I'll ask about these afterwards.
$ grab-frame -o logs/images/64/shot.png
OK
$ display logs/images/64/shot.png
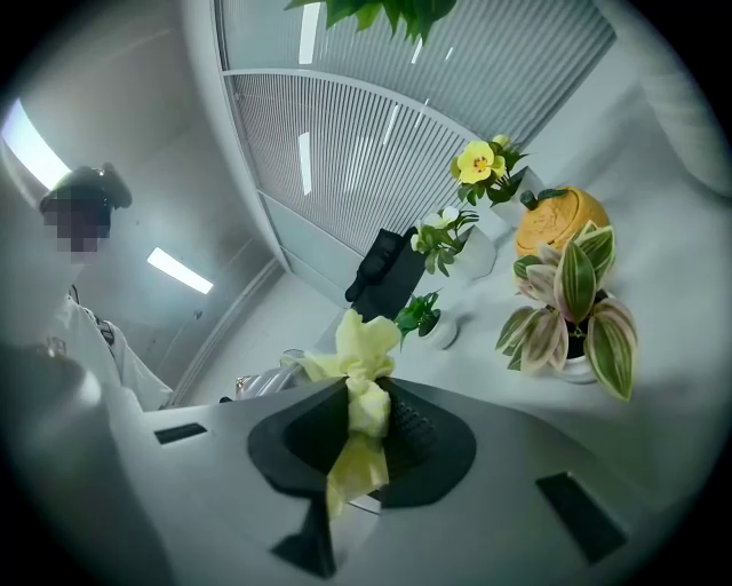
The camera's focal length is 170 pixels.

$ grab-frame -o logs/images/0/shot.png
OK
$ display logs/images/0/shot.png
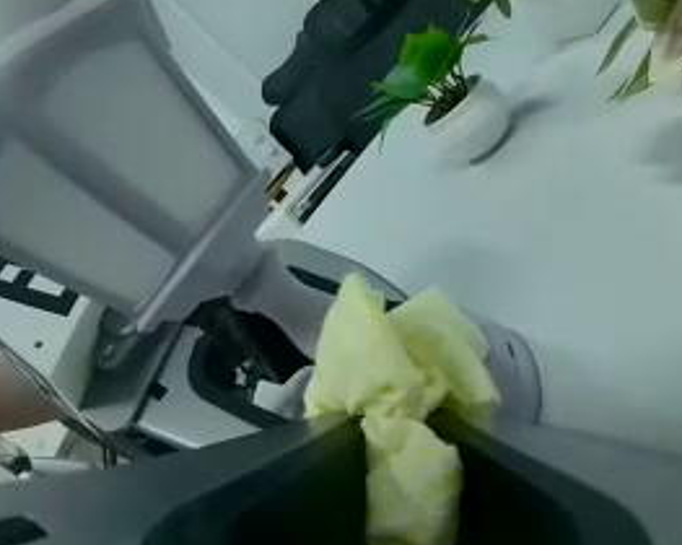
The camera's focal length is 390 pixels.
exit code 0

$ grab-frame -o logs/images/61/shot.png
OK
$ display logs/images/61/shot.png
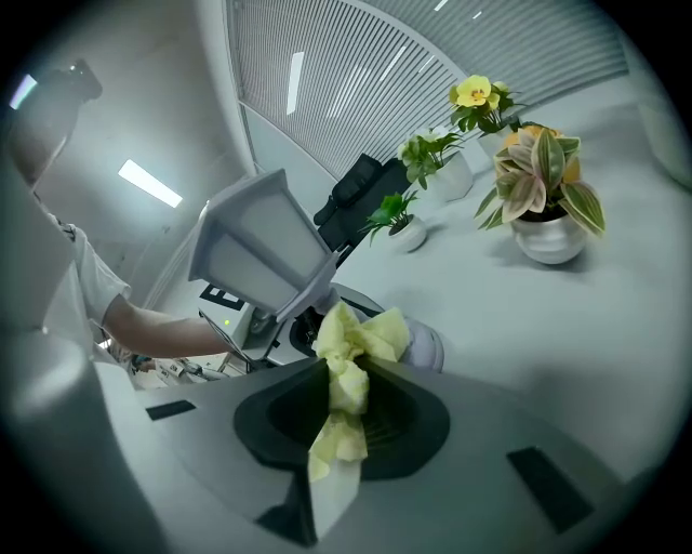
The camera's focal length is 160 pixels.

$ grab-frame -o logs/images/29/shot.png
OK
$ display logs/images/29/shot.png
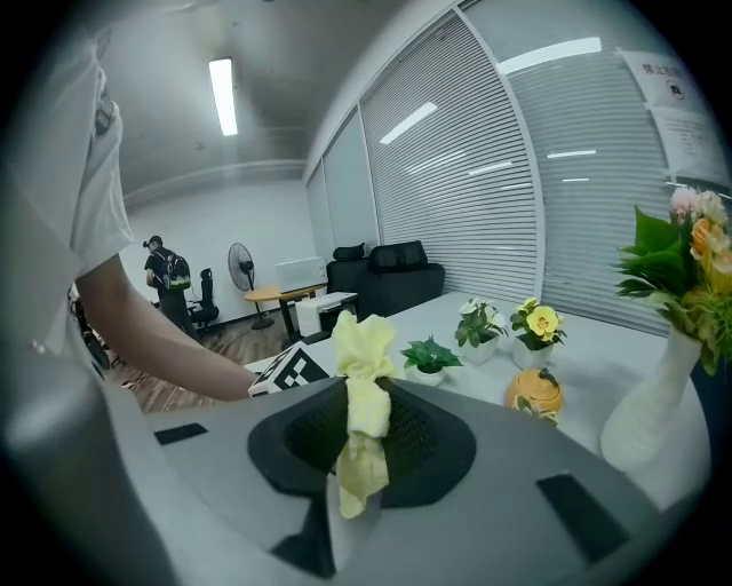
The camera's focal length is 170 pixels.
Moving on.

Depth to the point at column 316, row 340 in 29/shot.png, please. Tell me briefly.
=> About 729 mm.
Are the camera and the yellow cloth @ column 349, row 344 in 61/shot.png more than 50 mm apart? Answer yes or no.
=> Yes
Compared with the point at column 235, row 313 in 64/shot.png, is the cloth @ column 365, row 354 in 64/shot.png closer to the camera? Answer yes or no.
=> Yes
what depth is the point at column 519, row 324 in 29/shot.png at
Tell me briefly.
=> Roughly 281 mm from the viewpoint.
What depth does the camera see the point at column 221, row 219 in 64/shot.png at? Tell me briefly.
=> About 1959 mm.
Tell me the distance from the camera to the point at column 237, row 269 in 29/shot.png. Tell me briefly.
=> Maybe 2460 mm.
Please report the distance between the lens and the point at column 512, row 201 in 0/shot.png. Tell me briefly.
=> Looks like 201 mm.
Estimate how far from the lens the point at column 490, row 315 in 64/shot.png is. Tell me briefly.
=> 201 mm or so.
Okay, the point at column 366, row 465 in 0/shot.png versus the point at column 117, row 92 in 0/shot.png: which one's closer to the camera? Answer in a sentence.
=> The point at column 117, row 92 in 0/shot.png is in front.
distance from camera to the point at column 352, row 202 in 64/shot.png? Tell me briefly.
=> 1011 mm.
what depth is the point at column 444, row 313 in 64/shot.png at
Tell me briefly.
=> Somewhere near 245 mm.
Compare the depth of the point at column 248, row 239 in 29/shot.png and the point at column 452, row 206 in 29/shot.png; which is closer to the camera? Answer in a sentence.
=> The point at column 452, row 206 in 29/shot.png is nearer.
